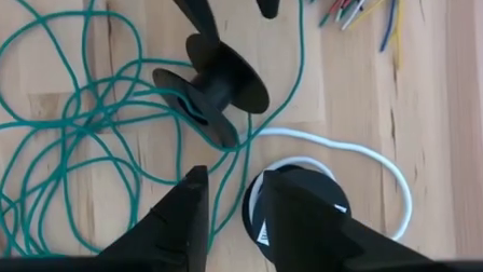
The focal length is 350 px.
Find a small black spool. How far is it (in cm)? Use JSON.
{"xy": [225, 83], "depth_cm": 19.1}
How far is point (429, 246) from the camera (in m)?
0.27
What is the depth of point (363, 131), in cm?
26.7
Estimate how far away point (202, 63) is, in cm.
21.2
